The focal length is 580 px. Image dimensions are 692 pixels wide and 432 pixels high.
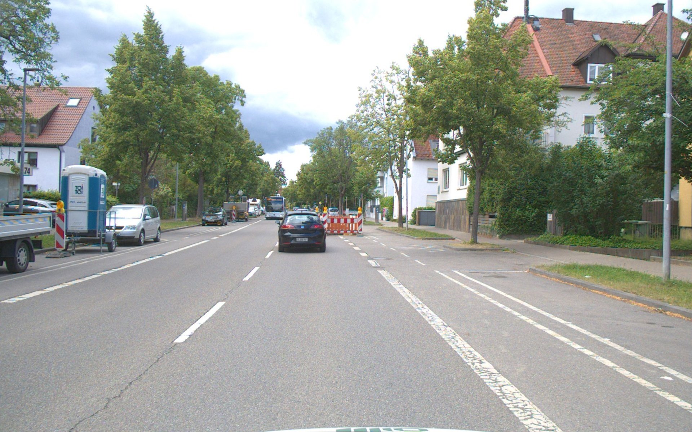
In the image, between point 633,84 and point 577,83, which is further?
point 577,83

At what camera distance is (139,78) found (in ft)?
109

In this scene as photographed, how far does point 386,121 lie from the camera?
40.6m

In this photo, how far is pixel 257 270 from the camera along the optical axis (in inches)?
583

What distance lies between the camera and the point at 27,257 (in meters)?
13.7

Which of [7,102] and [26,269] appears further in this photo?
[7,102]

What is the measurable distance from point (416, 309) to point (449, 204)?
3304cm

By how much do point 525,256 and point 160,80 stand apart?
2437 cm

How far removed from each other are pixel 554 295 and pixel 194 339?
693 centimetres

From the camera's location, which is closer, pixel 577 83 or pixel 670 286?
pixel 670 286

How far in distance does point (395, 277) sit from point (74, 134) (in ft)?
164

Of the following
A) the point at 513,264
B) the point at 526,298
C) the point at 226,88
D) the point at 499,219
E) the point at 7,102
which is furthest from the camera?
the point at 226,88

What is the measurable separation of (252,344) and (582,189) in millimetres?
19133

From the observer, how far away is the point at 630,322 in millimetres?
8266

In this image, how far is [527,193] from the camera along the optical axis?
30.8m

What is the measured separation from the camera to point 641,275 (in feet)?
43.1

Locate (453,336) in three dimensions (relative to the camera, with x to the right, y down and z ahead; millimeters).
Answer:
(1268, 1461, 7213)

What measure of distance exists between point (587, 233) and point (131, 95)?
24164mm

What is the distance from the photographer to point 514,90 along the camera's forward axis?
22.5 meters

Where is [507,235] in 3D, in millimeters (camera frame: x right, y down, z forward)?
(8244, 1160, 30812)

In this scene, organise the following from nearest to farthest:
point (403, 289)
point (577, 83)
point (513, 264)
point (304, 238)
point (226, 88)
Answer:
point (403, 289) < point (513, 264) < point (304, 238) < point (577, 83) < point (226, 88)

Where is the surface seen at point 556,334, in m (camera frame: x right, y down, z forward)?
(2.62, 1.48, 7.43)

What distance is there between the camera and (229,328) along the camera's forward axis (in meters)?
7.56
